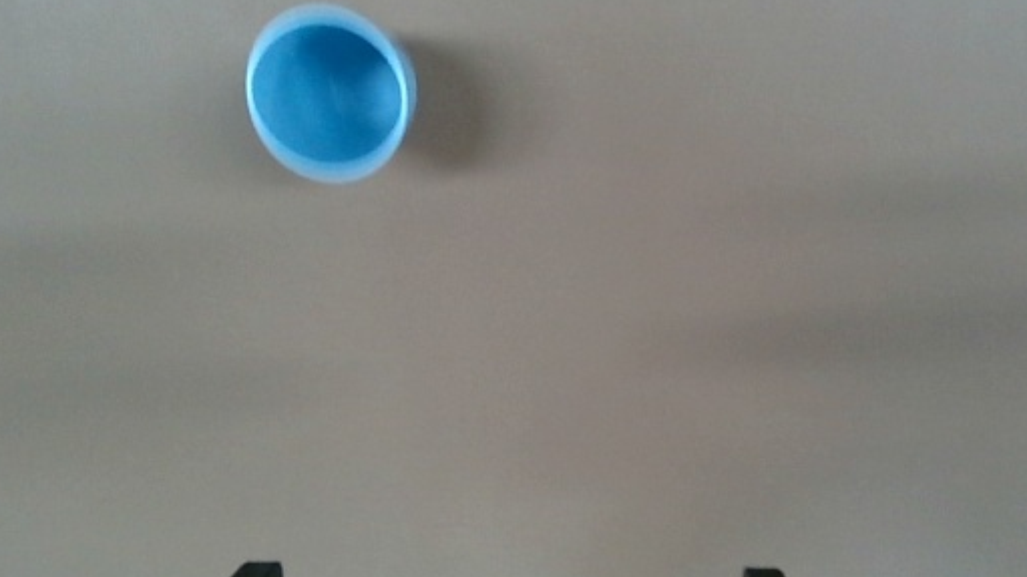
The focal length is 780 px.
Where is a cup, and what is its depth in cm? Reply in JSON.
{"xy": [328, 91], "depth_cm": 47.0}
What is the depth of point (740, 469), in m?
0.564
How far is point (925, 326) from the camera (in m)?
0.529
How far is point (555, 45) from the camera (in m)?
0.468
